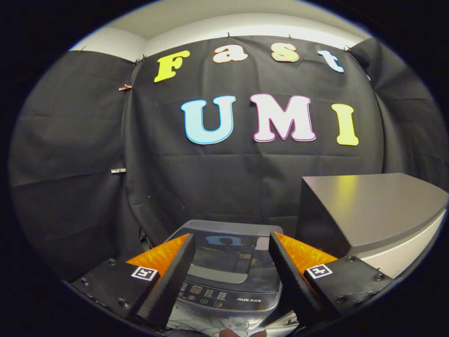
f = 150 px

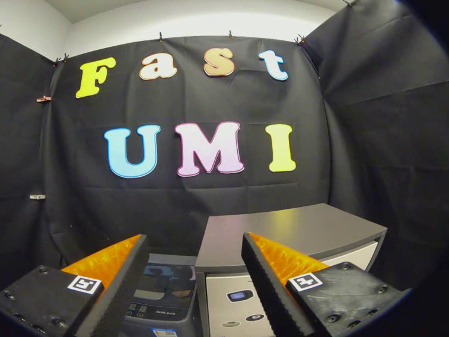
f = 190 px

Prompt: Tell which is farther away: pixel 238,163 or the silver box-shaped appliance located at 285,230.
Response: Pixel 238,163.

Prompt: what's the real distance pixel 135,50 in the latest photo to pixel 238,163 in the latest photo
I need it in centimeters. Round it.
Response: 109 cm.

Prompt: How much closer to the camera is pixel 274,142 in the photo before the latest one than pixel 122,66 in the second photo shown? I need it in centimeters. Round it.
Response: 18 cm.

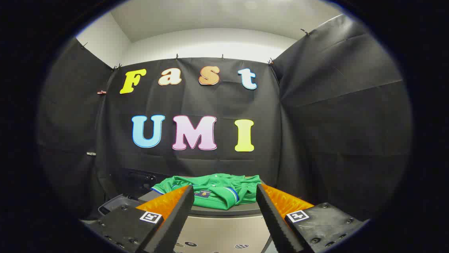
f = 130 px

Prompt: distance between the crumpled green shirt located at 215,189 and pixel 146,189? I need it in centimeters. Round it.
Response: 46 cm.

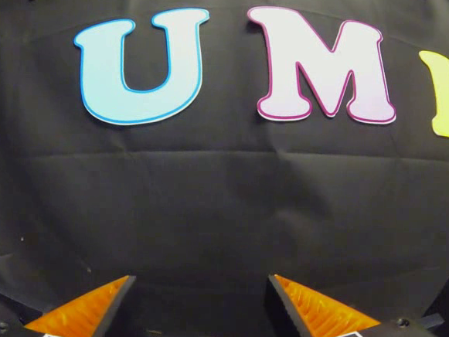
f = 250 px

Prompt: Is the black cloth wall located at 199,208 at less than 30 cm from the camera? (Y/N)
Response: N.

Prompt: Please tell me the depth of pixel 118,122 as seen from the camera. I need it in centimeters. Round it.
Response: 49 cm.

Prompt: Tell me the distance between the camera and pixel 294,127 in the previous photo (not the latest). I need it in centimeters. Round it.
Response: 93 cm.

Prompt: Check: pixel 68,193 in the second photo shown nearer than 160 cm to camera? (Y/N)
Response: Y.

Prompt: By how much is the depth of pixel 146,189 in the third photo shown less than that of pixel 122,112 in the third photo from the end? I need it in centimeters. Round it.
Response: 44 cm.

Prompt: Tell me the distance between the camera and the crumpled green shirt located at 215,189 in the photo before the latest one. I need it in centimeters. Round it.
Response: 31 cm.

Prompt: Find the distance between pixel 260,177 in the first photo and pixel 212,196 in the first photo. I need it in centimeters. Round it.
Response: 30 cm.

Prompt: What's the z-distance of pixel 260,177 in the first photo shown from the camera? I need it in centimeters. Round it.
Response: 79 cm.

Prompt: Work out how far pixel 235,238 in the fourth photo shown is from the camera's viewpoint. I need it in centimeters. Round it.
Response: 52 cm.

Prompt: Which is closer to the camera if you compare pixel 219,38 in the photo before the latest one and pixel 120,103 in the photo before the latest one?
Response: Pixel 120,103 in the photo before the latest one.

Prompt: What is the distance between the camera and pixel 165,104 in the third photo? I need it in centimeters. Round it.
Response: 102 cm.

